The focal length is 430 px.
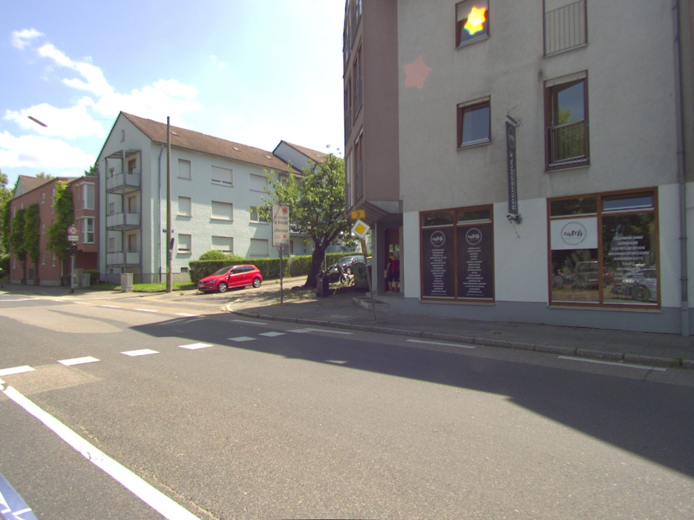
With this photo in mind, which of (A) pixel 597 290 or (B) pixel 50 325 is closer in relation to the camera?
(A) pixel 597 290

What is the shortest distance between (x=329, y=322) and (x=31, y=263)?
40.4m

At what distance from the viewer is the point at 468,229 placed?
12060 mm

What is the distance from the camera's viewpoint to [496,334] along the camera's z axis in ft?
30.8

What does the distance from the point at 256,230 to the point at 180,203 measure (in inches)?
288

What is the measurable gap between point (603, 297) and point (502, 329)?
240 centimetres

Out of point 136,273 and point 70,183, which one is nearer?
point 136,273

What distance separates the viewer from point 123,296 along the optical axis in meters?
24.4

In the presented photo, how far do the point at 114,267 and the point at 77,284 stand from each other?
3783 millimetres

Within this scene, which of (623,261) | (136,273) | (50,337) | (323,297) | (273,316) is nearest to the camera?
(50,337)

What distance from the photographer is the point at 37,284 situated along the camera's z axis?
3981 centimetres

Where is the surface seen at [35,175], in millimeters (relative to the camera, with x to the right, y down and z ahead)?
(-48845, -12906, 65899)

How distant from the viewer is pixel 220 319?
13.0 m

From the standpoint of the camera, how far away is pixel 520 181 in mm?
11166

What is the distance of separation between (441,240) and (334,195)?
30.1 ft

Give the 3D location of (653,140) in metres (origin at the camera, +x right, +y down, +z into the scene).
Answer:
(6.54, -2.49, 9.50)

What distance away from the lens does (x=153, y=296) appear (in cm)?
2382

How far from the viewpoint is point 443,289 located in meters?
12.5

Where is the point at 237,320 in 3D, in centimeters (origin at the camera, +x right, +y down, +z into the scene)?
(-325, 174, 1277)

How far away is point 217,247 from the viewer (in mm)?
34525

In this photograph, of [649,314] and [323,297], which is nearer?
[649,314]

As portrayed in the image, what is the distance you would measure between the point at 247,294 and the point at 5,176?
6095 cm

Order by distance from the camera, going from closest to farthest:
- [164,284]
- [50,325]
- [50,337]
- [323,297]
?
[50,337], [50,325], [323,297], [164,284]
